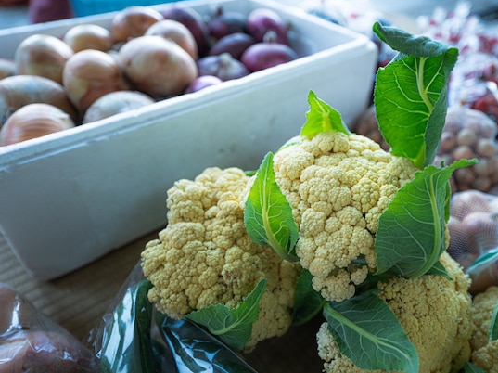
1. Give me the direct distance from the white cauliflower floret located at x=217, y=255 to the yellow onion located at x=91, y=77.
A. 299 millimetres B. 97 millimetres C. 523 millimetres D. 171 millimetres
A. 299 millimetres
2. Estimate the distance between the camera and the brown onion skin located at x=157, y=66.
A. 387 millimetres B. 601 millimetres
B. 601 millimetres
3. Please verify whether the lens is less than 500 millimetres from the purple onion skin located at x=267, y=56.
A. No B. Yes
A. No
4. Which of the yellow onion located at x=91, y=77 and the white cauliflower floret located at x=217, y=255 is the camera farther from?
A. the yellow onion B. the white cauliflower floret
A. the yellow onion
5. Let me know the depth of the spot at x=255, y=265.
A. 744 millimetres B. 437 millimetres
B. 437 millimetres
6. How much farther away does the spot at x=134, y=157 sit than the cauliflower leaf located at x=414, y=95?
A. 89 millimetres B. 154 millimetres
A. 89 millimetres
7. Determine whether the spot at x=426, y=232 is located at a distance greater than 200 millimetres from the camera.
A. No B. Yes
B. Yes
